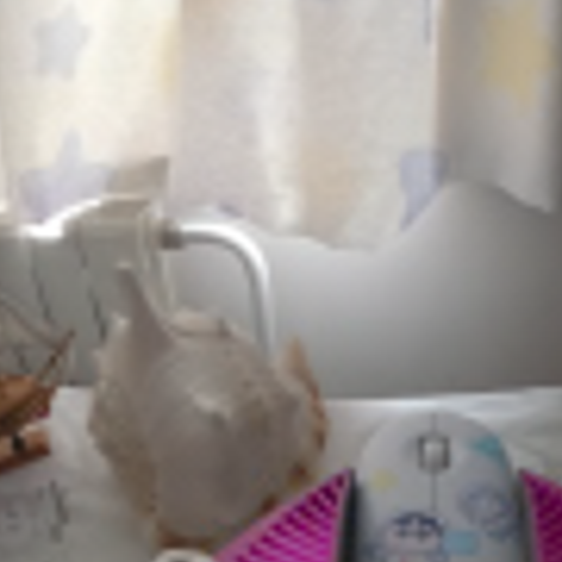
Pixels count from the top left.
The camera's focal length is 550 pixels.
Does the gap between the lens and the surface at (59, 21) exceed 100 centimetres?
No
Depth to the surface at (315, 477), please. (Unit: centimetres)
Approx. 42.8 centimetres
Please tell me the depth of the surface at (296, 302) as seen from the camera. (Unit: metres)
Approx. 0.732 metres
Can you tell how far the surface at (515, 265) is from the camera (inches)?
Approx. 25.9 inches
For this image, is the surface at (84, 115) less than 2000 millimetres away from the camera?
Yes
